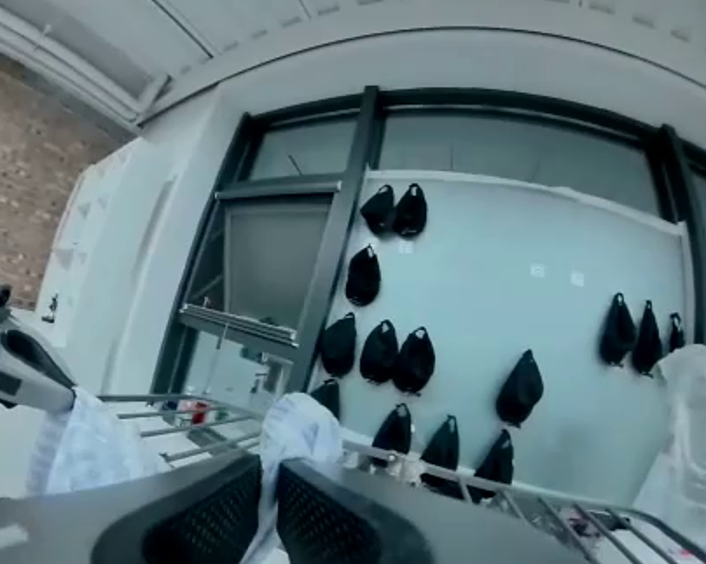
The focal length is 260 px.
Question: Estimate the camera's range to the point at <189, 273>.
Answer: about 138 cm

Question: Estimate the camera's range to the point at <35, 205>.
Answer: about 103 cm

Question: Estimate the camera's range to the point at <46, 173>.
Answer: about 108 cm

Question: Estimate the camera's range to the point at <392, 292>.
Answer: about 116 cm

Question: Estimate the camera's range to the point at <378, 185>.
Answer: about 134 cm

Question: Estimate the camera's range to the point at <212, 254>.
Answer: about 151 cm

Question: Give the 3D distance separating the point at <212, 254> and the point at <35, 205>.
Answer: about 148 cm

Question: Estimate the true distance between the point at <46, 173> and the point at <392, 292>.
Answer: about 249 cm

